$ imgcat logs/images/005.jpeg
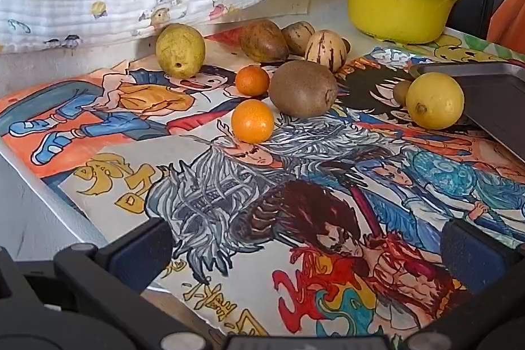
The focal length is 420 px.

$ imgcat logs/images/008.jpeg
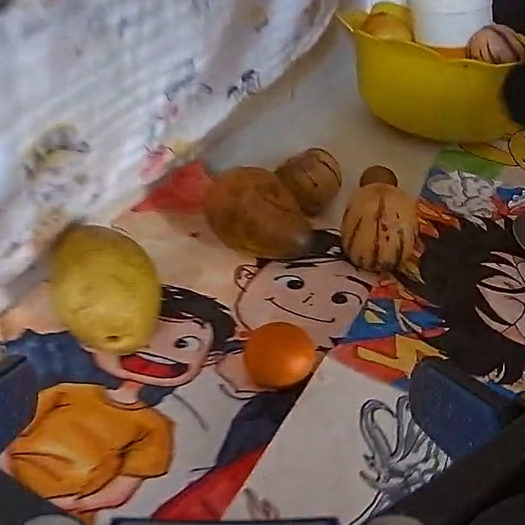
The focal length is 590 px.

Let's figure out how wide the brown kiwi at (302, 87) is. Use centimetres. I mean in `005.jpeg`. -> 6.1
